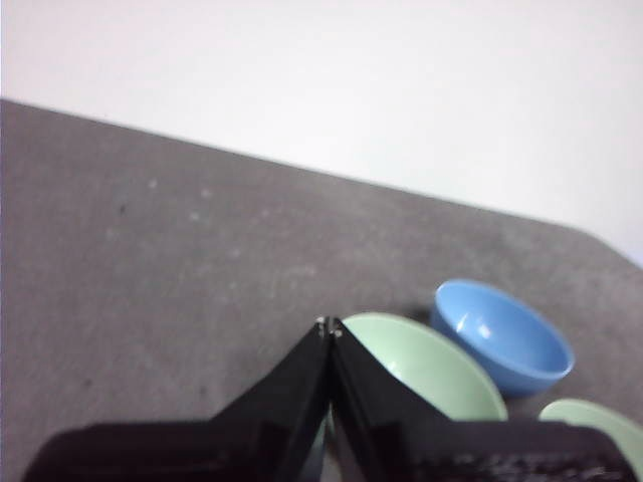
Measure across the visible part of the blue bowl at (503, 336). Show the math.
Real size: about 13.6 cm
Edge pixels: (445, 282), (553, 383)
Size in the image = sqrt((553 - 445)^2 + (383 - 282)^2) = 148 px
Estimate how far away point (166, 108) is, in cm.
71.9
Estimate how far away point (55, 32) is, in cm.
61.7
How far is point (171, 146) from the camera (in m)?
0.718
